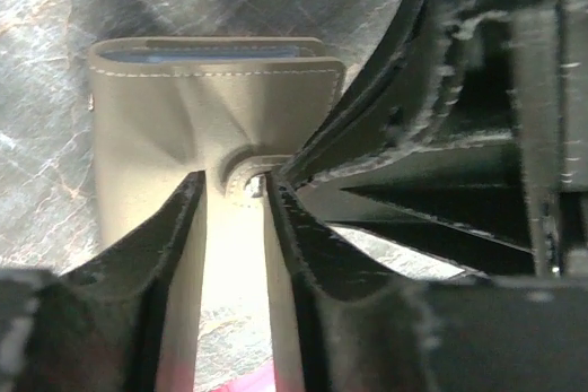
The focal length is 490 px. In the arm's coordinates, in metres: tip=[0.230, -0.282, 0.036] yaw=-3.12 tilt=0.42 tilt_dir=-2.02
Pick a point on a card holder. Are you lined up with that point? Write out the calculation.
Card holder: at (211, 104)
Going straight down, the gripper lands at: (228, 165)
Gap right in the image ≈ -0.005 m
Gap up in the image ≈ 0.023 m
Image right, in the arm's axes = (cos(yaw), sin(yaw)) = (cos(-3.12), sin(-3.12)) = (-1.000, -0.022)
Image up, in the arm's axes = (-sin(yaw), cos(yaw)) = (0.022, -1.000)
Move = gap right × image right + gap up × image up = -0.005 × (-1.000, -0.022) + 0.023 × (0.022, -1.000) = (0.006, -0.023) m
Goal = tip + move = (0.230, -0.282) + (0.006, -0.023) = (0.236, -0.305) m
Length of the move = √(0.006² + (-0.023)²) = 0.024 m
Lined up (within 0.02 m)? 0.024 ≥ 0.02, so no
